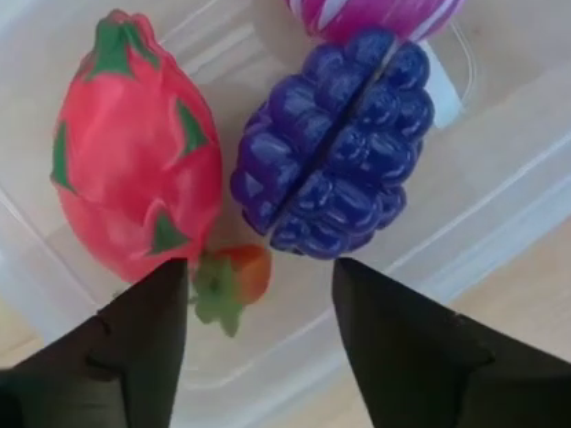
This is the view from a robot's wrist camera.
1. How far across, left or right, is the small strawberry at (234,280) from the jaws? Tell me briefly.
Approximately 0.7 cm to the left.
2. How far across, left or right, is the red dragon fruit at (135,158) from the jaws? Tell me briefly.
Approximately 3.1 cm to the left.
3. how far till the fingertips are even with the red dragon fruit at (135,158)
Tell me briefly.
About 0.7 cm.
4. For the red dragon fruit at (135,158), give the up-or-down offset from the gripper's boresight in the wrist image. Answer in a sentence.
Moving 2.9 cm up aligns it.
5. Going 1 cm along the direction the fingers point: short of the small strawberry at (234,280) still? Yes or no?
yes
